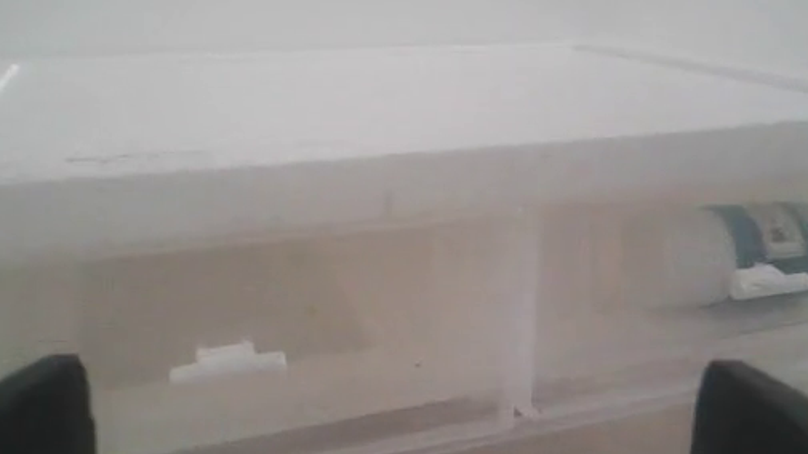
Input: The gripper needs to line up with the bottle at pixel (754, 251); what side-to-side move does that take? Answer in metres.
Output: 0.126 metres to the right
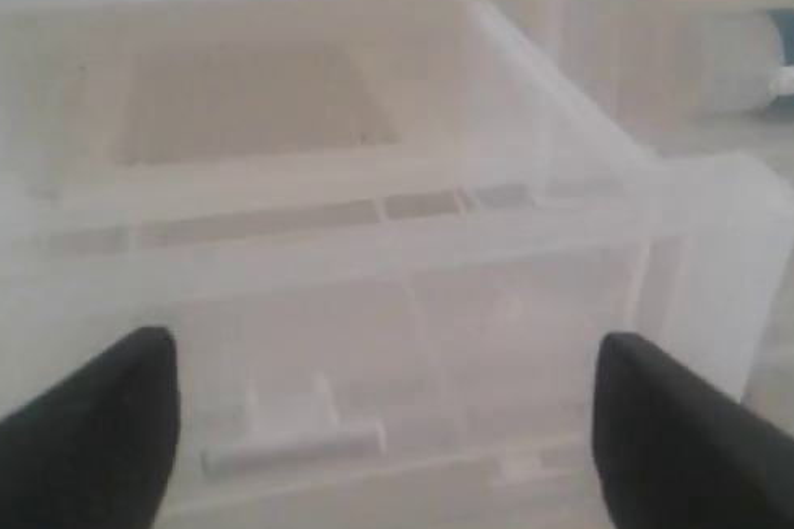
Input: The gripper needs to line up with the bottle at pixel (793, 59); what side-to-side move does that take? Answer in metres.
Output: 0.135 metres to the right
